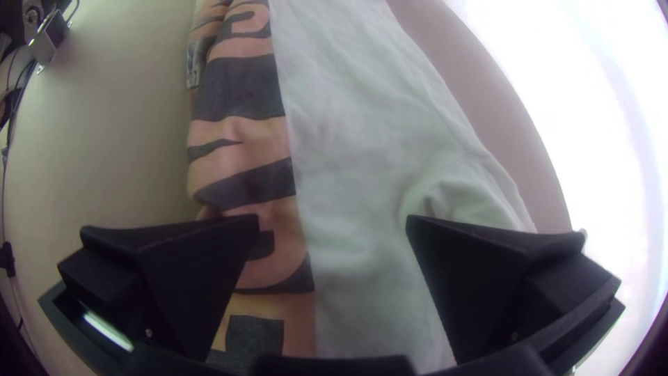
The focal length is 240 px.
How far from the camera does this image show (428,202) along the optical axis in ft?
0.35

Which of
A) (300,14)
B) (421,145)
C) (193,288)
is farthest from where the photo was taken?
(300,14)

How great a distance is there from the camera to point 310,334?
9.5 cm

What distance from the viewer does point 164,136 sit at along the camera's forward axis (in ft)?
0.47

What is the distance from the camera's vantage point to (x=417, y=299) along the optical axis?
0.353 ft

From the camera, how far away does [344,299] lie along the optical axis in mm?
102

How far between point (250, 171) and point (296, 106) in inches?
1.87

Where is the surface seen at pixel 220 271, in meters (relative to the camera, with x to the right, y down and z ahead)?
(-0.039, 0.039, 0.070)

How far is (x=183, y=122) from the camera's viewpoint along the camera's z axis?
0.491 ft

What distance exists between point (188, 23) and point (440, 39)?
288mm

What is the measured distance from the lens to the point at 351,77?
142 millimetres

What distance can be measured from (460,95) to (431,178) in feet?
0.49

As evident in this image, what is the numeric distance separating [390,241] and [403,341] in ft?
0.21

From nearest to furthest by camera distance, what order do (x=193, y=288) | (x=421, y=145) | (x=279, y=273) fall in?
1. (x=193, y=288)
2. (x=279, y=273)
3. (x=421, y=145)

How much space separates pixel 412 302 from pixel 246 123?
127 mm

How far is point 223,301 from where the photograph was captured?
0.227ft

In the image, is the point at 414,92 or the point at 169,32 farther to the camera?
the point at 169,32

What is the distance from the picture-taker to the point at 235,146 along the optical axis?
0.338ft

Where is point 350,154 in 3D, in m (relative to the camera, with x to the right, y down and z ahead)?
(0.008, -0.003, 0.119)

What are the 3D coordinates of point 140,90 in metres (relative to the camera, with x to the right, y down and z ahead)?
(-0.169, -0.060, 0.150)

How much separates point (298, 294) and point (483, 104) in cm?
24.8

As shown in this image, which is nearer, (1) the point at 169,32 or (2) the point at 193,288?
(2) the point at 193,288
